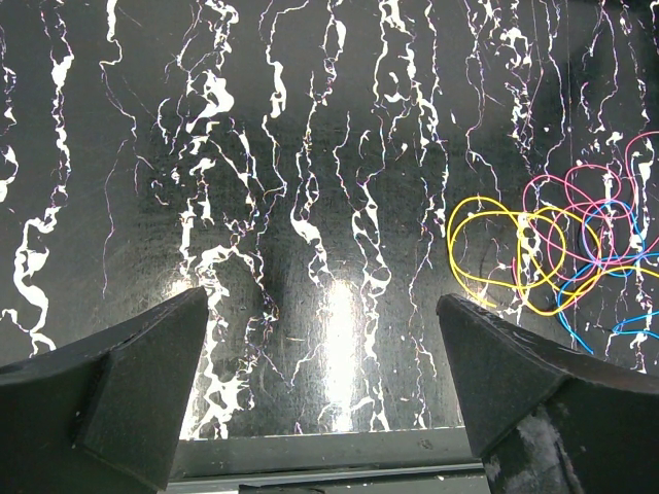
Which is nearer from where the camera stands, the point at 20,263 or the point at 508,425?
the point at 508,425

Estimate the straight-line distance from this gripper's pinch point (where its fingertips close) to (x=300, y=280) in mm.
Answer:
201

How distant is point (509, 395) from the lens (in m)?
0.092

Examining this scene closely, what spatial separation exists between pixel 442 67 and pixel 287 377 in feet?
1.065

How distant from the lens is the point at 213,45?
35.1 cm

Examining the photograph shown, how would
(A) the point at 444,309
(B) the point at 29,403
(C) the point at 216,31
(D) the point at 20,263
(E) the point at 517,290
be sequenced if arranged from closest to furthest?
(B) the point at 29,403 < (A) the point at 444,309 < (D) the point at 20,263 < (C) the point at 216,31 < (E) the point at 517,290

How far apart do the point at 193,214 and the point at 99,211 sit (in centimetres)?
7.4

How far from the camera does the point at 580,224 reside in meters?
0.402

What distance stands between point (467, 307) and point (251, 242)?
0.248 metres

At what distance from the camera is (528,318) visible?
1.259 feet

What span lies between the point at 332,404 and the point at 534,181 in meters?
0.290

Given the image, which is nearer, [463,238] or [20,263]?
[20,263]

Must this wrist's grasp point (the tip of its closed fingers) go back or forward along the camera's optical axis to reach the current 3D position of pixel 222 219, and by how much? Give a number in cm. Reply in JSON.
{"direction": "forward", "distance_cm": 19.2}

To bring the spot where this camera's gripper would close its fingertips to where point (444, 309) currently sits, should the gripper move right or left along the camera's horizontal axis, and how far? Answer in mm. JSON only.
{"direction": "right", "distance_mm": 43}

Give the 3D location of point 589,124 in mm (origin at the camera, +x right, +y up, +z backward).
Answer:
(270, 132, -414)

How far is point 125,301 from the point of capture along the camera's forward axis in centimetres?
32.2

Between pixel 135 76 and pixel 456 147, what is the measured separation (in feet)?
0.967

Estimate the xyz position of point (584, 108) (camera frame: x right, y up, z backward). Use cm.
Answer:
(26.5, 14.9, -41.5)

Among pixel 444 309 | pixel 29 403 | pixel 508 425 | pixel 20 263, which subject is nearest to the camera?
pixel 29 403

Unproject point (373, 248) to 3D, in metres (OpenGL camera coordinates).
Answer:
(0.038, 0.002, -0.362)

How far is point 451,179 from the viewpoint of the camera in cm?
38.1

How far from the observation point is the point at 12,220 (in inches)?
12.27

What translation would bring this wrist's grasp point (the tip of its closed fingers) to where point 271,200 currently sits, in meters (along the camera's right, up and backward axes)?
(-0.050, 0.063, -0.200)

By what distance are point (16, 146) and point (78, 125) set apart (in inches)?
1.92

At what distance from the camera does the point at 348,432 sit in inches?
13.63

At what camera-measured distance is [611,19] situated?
430 millimetres

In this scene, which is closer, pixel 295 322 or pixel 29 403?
pixel 29 403
